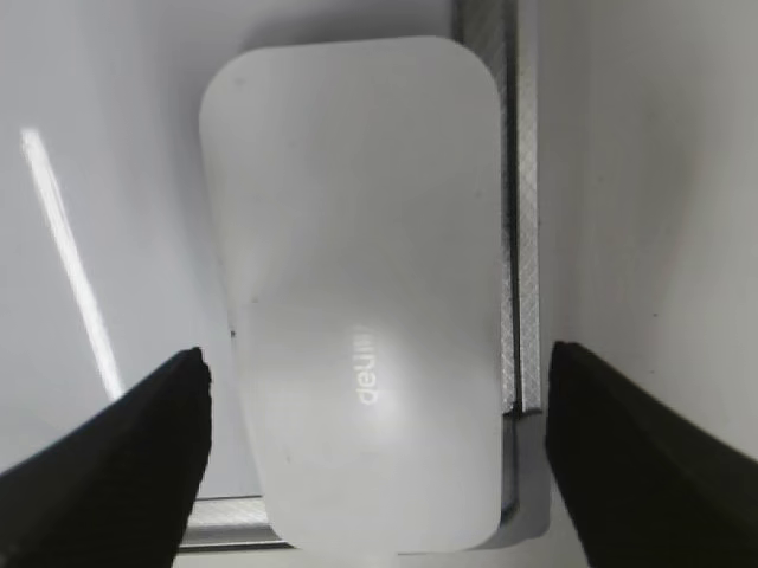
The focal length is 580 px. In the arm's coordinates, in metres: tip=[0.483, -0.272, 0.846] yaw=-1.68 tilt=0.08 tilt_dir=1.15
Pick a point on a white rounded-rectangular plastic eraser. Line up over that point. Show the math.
White rounded-rectangular plastic eraser: at (357, 297)
Spot straight below the gripper: (380, 334)
Error right in the picture ≈ -0.006 m
Error up in the picture ≈ 0.009 m
Picture right, in the arm's axes = (cos(yaw), sin(yaw)) = (cos(-1.68), sin(-1.68)) = (-0.109, -0.994)
Picture up, in the arm's axes = (-sin(yaw), cos(yaw)) = (0.994, -0.109)
Move = error right × picture right + error up × picture up = -0.006 × (-0.109, -0.994) + 0.009 × (0.994, -0.109) = (0.010, 0.005) m
Goal = tip + move = (0.483, -0.272) + (0.010, 0.005) = (0.493, -0.267) m
Length of the move = √(0.010² + 0.005²) = 0.011 m
Lined up before moving (within 0.02 m)? 0.011 < 0.02, so yes
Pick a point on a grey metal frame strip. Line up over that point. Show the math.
Grey metal frame strip: at (512, 238)
Spot straight below the gripper: (380, 334)
Error right in the picture ≈ 0.035 m
Error up in the picture ≈ 0.014 m
Picture right, in the arm's axes = (cos(yaw), sin(yaw)) = (cos(-1.68), sin(-1.68)) = (-0.109, -0.994)
Picture up, in the arm's axes = (-sin(yaw), cos(yaw)) = (0.994, -0.109)
Move = error right × picture right + error up × picture up = 0.035 × (-0.109, -0.994) + 0.014 × (0.994, -0.109) = (0.010, -0.036) m
Goal = tip + move = (0.483, -0.272) + (0.010, -0.036) = (0.493, -0.308) m
Length of the move = √(0.010² + (-0.036)²) = 0.037 m
Lined up before moving (within 0.02 m)? 0.037 ≥ 0.02, so no
